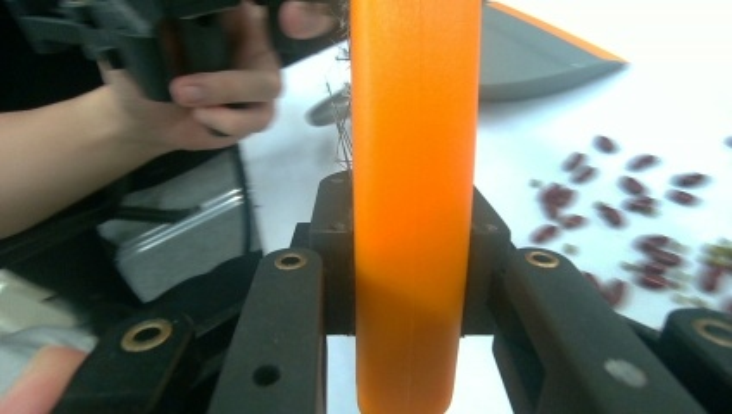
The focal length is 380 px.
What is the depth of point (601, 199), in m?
0.238
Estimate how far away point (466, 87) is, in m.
0.060
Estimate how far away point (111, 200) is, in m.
0.364
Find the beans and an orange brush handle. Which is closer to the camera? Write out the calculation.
Beans: at (615, 214), depth ≈ 22.9 cm
Orange brush handle: at (415, 199), depth ≈ 6.2 cm
Comparison: 6.2 < 22.9
Closer to the camera: orange brush handle
